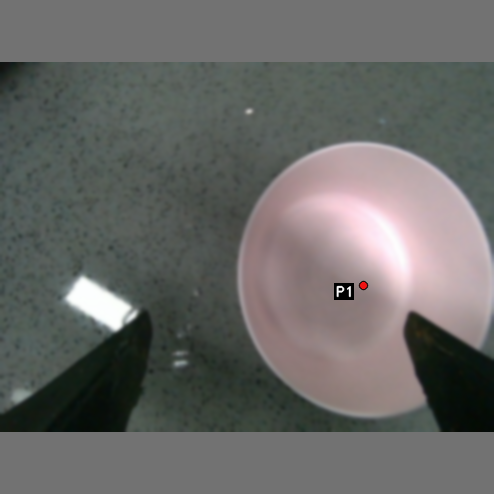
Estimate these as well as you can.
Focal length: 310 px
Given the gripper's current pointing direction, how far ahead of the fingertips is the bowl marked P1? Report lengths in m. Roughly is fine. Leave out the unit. 0.06
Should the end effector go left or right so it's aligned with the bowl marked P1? right
